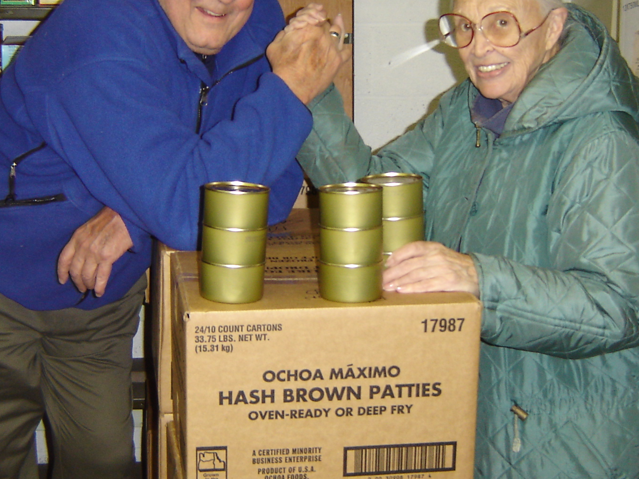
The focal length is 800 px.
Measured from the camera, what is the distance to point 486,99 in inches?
58.3

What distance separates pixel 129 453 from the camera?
1.95 metres

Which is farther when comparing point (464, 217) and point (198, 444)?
point (464, 217)

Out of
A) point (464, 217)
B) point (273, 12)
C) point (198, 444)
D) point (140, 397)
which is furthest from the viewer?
point (140, 397)

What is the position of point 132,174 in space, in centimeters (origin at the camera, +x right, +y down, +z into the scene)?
(-29, -10, 125)

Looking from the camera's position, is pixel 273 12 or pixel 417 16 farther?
pixel 417 16

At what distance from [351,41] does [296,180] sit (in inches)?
44.2

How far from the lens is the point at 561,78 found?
1244 mm

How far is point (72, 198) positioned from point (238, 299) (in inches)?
27.4

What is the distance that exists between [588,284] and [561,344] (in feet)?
0.30

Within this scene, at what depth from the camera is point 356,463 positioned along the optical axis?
105 centimetres

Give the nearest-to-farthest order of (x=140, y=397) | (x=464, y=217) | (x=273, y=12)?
(x=464, y=217), (x=273, y=12), (x=140, y=397)

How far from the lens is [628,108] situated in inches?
48.9

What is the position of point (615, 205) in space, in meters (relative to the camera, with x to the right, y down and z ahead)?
(0.42, -0.05, 1.17)

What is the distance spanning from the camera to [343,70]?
2.54 meters

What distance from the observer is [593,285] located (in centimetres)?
114

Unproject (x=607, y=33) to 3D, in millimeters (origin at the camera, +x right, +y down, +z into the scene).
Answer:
(471, -339, 1334)

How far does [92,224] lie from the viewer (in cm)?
156

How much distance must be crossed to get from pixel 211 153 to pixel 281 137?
13 centimetres

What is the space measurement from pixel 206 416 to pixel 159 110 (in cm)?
53

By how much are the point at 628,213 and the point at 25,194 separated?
3.64 ft

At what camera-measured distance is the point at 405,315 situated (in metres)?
1.01

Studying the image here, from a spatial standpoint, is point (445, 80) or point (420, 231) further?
point (445, 80)
